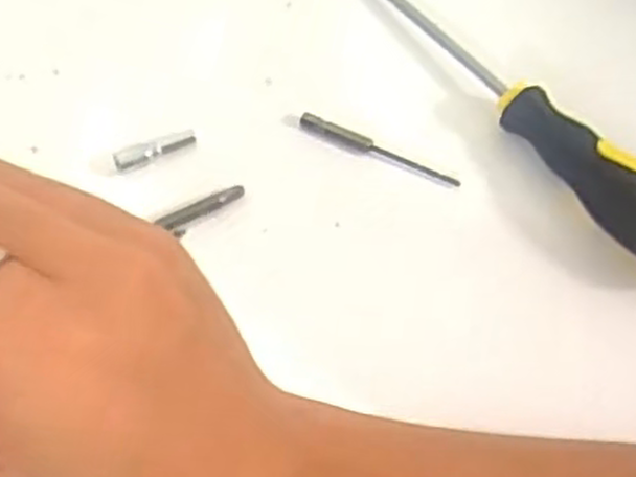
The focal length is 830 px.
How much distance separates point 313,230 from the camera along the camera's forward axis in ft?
1.117

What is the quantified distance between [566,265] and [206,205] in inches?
5.83

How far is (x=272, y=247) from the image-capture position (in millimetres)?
338

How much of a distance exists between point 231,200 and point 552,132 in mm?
136

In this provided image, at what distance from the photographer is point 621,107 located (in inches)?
14.49

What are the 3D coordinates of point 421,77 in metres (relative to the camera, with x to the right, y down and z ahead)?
(0.047, -0.073, 0.373)

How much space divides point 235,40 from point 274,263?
113 mm

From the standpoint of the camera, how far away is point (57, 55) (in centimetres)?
37.6

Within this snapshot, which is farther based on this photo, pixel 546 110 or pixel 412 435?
pixel 546 110

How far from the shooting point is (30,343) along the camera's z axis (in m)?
0.172

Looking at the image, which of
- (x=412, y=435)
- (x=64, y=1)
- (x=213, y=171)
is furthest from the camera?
(x=64, y=1)

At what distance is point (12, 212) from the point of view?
0.183 meters

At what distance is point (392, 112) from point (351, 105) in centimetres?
1.8

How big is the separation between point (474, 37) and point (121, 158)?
0.172 meters

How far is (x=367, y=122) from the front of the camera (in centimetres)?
36.3

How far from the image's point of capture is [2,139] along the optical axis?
356 millimetres

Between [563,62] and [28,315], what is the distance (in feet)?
0.936

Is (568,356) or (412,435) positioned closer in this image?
(412,435)

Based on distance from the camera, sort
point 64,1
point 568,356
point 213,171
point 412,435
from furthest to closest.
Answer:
point 64,1
point 213,171
point 568,356
point 412,435

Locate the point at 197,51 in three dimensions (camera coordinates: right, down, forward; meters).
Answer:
(-0.055, -0.086, 0.378)

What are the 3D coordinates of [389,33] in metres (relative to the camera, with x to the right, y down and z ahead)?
(0.033, -0.095, 0.384)

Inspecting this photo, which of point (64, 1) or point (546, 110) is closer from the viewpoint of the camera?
point (546, 110)

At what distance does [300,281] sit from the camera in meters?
0.332
